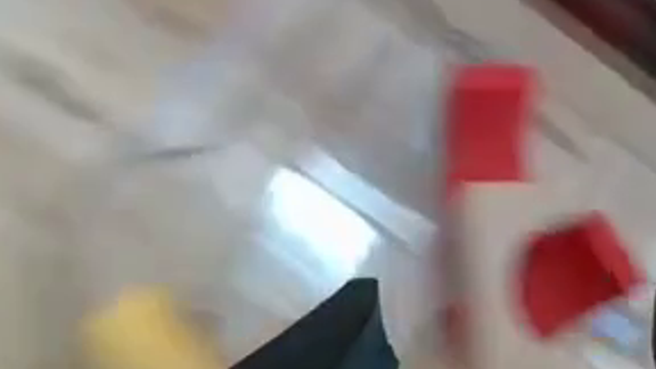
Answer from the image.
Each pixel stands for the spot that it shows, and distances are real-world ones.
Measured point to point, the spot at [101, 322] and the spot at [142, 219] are 4 cm apart.
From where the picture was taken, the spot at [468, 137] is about 25 cm away.
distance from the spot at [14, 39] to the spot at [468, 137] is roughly 16 cm
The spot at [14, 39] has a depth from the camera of 28 cm.
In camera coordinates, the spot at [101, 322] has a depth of 23 cm.
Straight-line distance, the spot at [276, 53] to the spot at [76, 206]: 9 cm.
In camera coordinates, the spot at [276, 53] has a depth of 28 cm.
